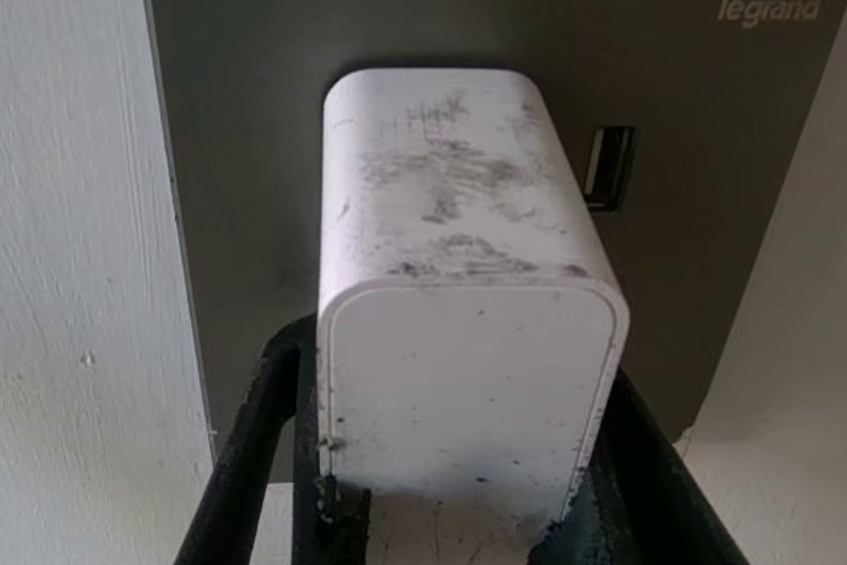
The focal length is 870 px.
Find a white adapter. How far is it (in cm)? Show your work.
Pixel: (473, 315)
Edges: (317, 346), (623, 346)
Size in the image = 623 - 317 = 306 px
Real size ≈ 3.0 cm
Distance from the camera = focal length * real size / size in the image = 870 * 3.0 / 306 = 8.5 cm
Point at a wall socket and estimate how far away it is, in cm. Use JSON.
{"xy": [668, 39], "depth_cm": 10.8}
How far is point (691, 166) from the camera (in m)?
0.121
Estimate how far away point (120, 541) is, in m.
0.178
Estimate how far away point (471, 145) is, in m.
0.099
